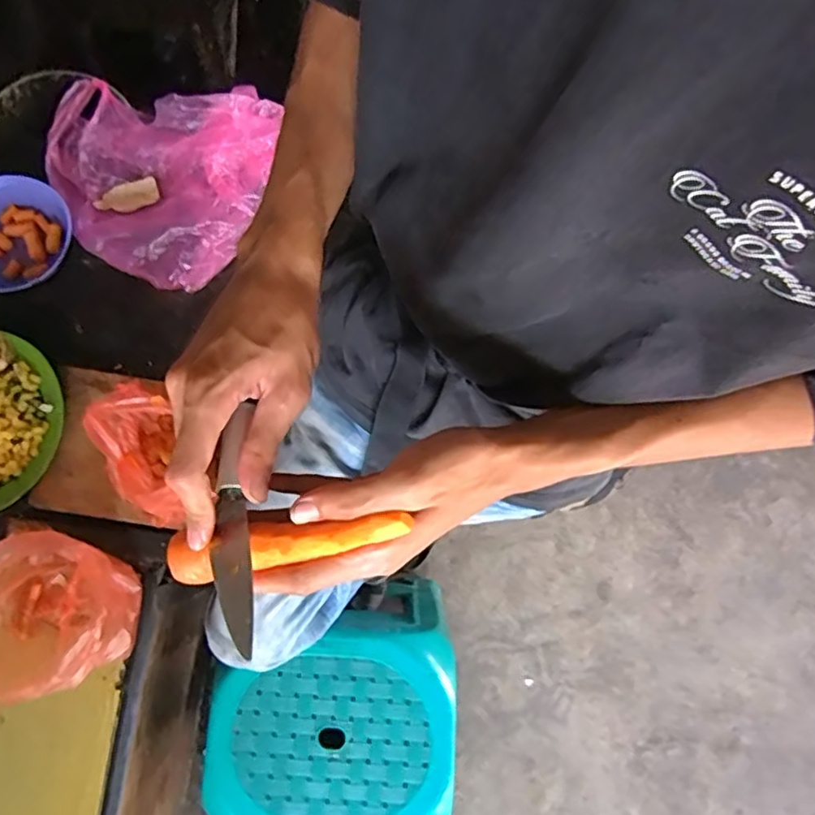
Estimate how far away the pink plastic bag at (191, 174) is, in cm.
75.8
